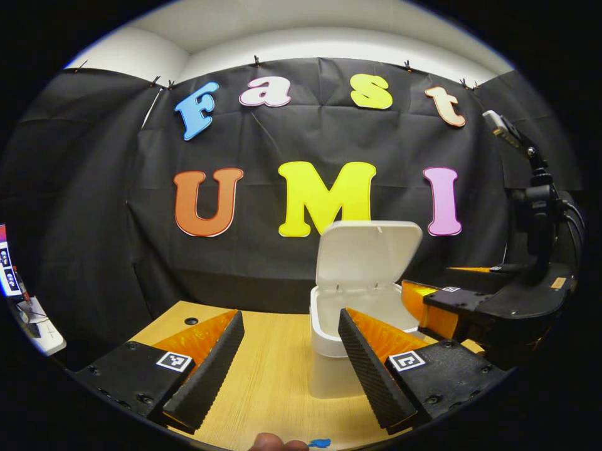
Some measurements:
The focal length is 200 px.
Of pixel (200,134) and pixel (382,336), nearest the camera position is pixel (382,336).
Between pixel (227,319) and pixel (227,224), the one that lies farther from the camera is pixel (227,224).
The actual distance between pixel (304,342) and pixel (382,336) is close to 0.497 meters.
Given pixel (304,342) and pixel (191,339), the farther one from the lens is pixel (304,342).
